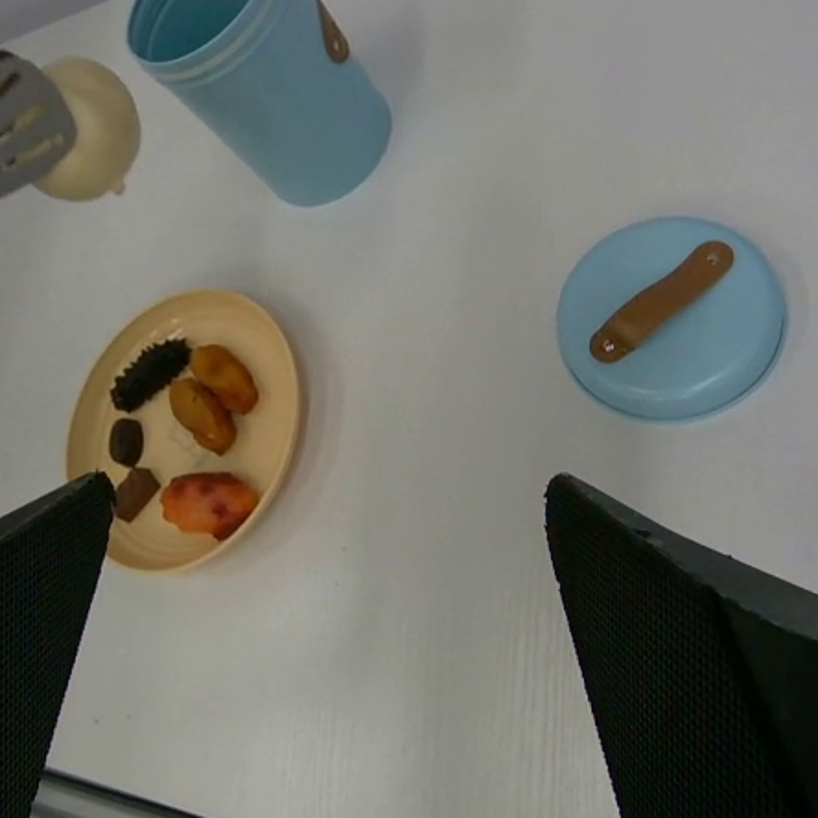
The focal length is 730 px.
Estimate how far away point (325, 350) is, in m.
0.476
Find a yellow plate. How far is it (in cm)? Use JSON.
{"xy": [207, 315], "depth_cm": 52.0}
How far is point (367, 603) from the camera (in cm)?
40.6
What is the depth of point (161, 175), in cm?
61.8
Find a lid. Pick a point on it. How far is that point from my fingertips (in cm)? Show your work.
Where the fingertips would meet: at (322, 480), depth ≈ 14.9 cm
Lid: at (675, 306), depth ≈ 34.4 cm
Forward = object depth - fingertip depth = 34.4 - 14.9 = 19.5 cm
Right of the fingertips ≈ 16.4 cm
Down from the fingertips ≈ -5.6 cm
Straight-line distance = √(forward² + right² + down²) = √(19.5² + 16.4² + (-5.6)²) = 26.1 cm
